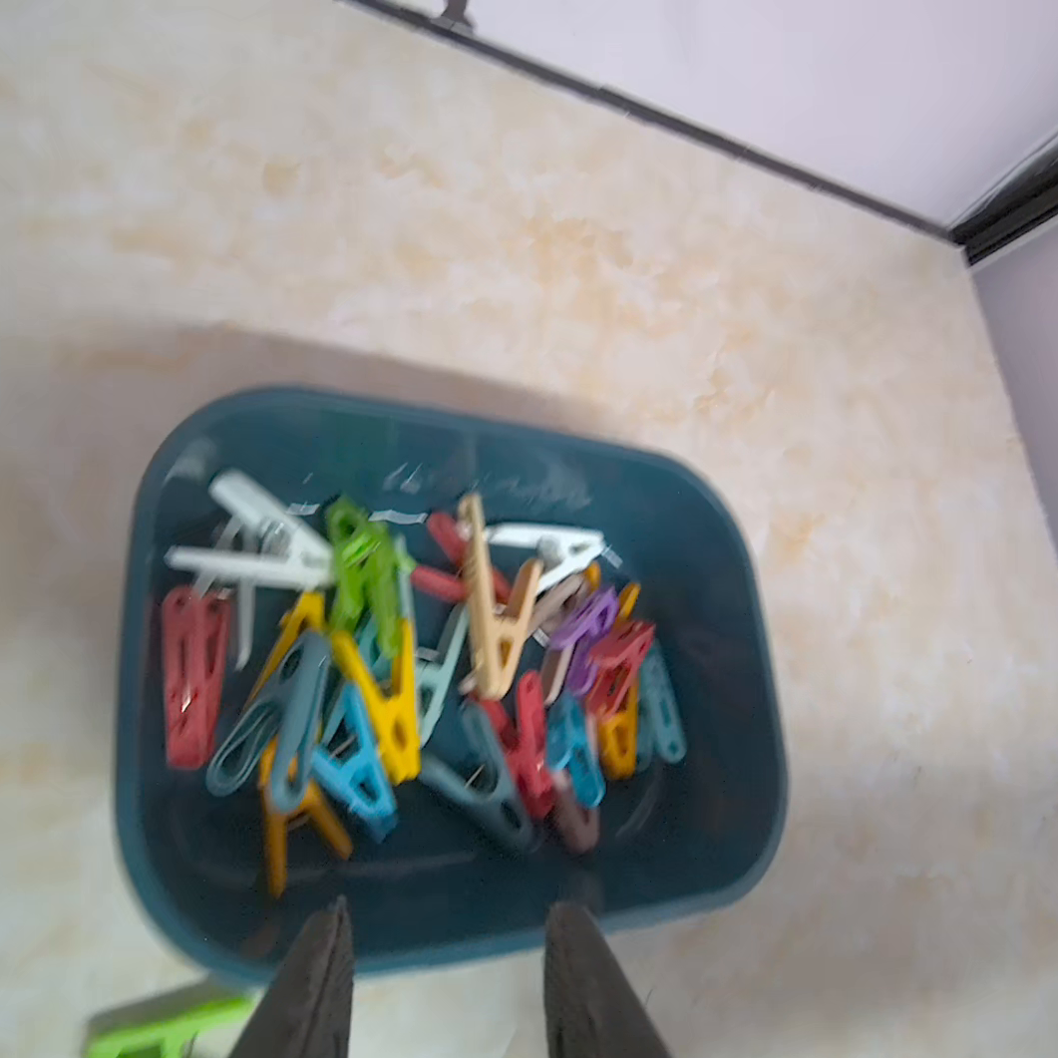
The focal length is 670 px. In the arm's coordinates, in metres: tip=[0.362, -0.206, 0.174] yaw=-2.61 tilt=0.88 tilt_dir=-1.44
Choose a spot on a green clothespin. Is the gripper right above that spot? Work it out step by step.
Green clothespin: pixel (143, 1057)
Going straight down, the gripper lands at: (243, 876)
Error right in the image ≈ -0.026 m
Error up in the image ≈ -0.048 m
Image right, in the arm's axes = (cos(yaw), sin(yaw)) = (cos(-2.61), sin(-2.61)) = (-0.862, -0.507)
Image up, in the arm's axes = (-sin(yaw), cos(yaw)) = (0.507, -0.862)
Move = error right × image right + error up × image up = -0.026 × (-0.862, -0.507) + (-0.048) × (0.507, -0.862) = (-0.002, 0.055) m
New position = tip + move = (0.362, -0.206) + (-0.002, 0.055) = (0.360, -0.151) m
Distance to move = √((-0.002)² + 0.055²) = 0.055 m
Lined up (within 0.02 m)? 0.055 ≥ 0.02, so no
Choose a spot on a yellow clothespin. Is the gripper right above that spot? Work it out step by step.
Yellow clothespin: pixel (502, 625)
Going straight down, the gripper lands at: (243, 876)
Error right in the image ≈ 0.091 m
Error up in the image ≈ 0.086 m
Image right, in the arm's axes = (cos(yaw), sin(yaw)) = (cos(-2.61), sin(-2.61)) = (-0.862, -0.507)
Image up, in the arm's axes = (-sin(yaw), cos(yaw)) = (0.507, -0.862)
Move = error right × image right + error up × image up = 0.091 × (-0.862, -0.507) + 0.086 × (0.507, -0.862) = (-0.035, -0.120) m
New position = tip + move = (0.362, -0.206) + (-0.035, -0.120) = (0.327, -0.326) m
Distance to move = √((-0.035)² + (-0.120)²) = 0.125 m
Lined up (within 0.02 m)? 0.125 ≥ 0.02, so no
